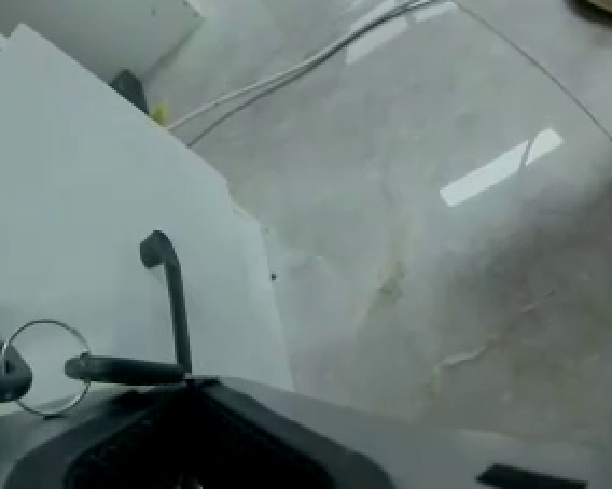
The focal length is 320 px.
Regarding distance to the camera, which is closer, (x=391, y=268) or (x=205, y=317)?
(x=205, y=317)

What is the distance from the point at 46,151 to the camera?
113 mm

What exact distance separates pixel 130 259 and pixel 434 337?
18.7 cm

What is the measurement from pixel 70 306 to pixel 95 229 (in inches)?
1.53

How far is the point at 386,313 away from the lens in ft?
0.746

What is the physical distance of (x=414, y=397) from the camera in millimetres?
204

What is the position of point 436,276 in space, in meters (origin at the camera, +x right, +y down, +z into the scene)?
(0.086, 0.021, 0.224)

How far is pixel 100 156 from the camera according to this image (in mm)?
147

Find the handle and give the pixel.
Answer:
(179, 322)

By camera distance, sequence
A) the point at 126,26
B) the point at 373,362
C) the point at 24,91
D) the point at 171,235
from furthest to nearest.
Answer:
the point at 126,26, the point at 373,362, the point at 171,235, the point at 24,91

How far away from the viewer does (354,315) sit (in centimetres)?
23.4

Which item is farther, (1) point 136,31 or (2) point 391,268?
(1) point 136,31

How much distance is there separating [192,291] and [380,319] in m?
0.126

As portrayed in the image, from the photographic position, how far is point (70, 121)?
13.3 centimetres

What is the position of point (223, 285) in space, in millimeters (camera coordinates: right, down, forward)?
(-52, 27, 208)

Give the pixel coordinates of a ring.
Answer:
(46, 367)

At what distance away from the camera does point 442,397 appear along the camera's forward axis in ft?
0.652

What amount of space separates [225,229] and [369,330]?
125mm

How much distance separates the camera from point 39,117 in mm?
114
